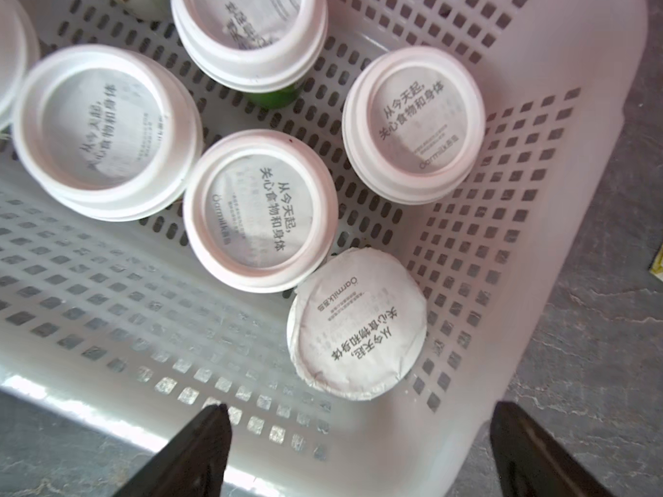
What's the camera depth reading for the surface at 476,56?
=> 202 millimetres
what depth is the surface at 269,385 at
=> 177 millimetres
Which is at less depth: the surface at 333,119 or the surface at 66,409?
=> The surface at 66,409
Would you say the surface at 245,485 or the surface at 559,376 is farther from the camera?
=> The surface at 559,376
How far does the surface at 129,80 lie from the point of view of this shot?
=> 147 millimetres
